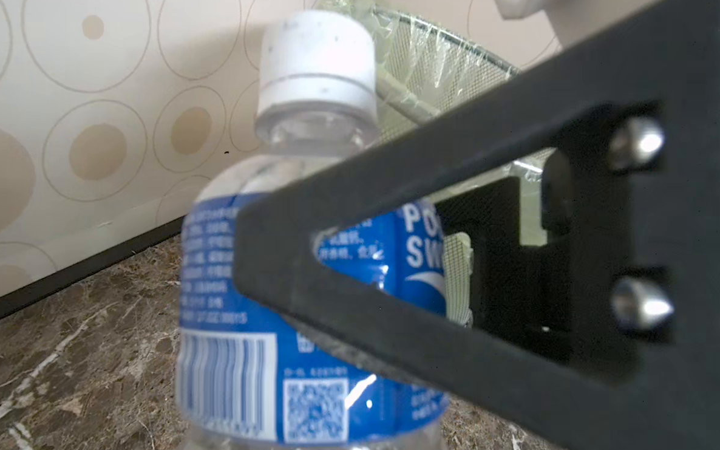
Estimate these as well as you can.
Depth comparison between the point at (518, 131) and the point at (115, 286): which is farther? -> The point at (115, 286)
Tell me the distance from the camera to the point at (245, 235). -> About 72 millimetres
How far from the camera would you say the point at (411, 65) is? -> About 450 millimetres
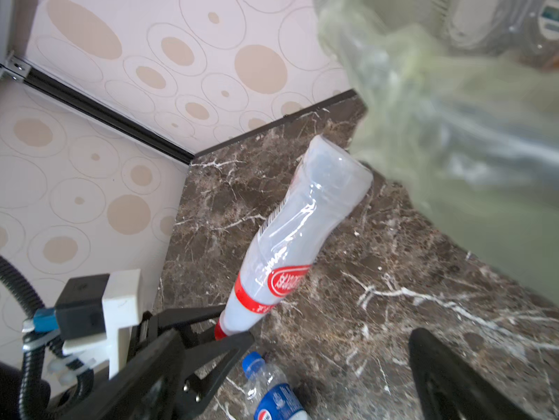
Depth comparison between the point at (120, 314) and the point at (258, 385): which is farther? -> The point at (258, 385)
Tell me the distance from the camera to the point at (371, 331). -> About 291 millimetres
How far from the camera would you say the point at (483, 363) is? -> About 217 millimetres
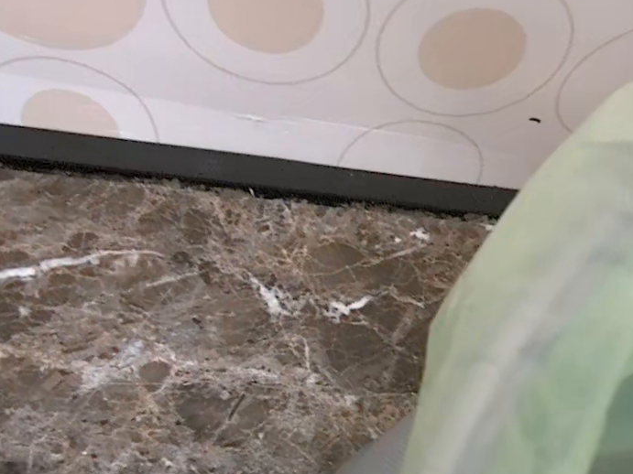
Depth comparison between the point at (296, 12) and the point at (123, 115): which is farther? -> The point at (123, 115)
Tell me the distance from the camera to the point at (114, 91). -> About 392 millimetres
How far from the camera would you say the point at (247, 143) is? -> About 421 millimetres
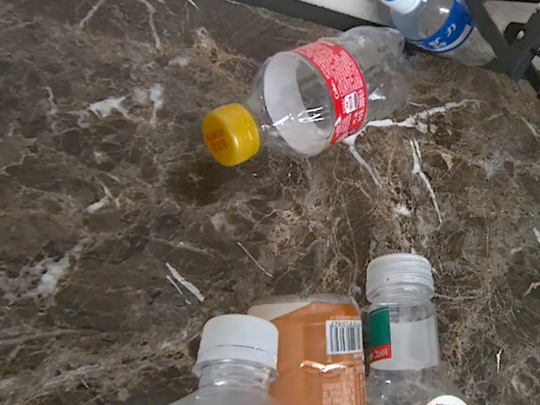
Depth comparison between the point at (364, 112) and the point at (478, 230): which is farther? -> The point at (478, 230)
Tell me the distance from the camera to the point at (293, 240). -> About 308 millimetres
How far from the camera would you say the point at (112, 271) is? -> About 259 millimetres
